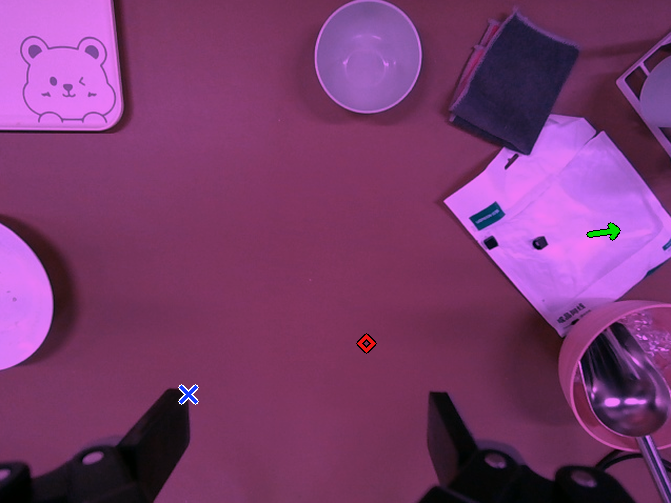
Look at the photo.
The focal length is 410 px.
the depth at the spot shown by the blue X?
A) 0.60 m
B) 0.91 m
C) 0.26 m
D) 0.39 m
A
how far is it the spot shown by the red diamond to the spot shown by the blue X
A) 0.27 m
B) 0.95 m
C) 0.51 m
A
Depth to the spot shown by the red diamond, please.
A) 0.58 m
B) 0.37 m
A
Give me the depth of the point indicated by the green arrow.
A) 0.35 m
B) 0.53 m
B
